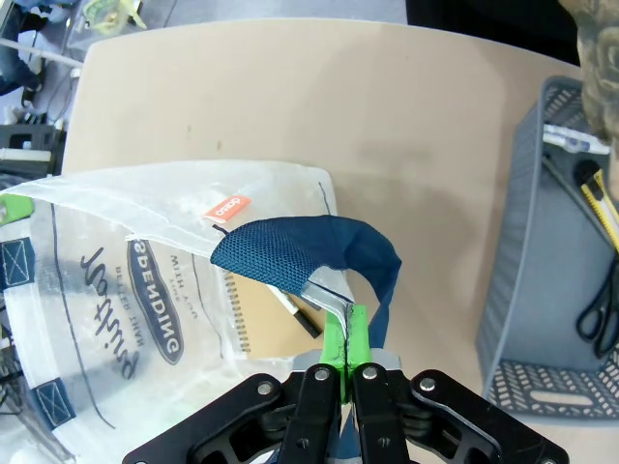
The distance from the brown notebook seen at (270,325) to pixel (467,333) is 18.2 centimetres.
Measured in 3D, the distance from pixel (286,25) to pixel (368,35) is 8.7 centimetres.
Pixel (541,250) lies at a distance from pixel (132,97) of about 47.6 centimetres.
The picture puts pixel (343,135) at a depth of 30.5 centimetres.
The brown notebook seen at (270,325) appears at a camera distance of 33.1 centimetres.
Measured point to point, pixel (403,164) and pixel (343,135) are 6.0 centimetres apart.
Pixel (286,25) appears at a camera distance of 31.6 centimetres.
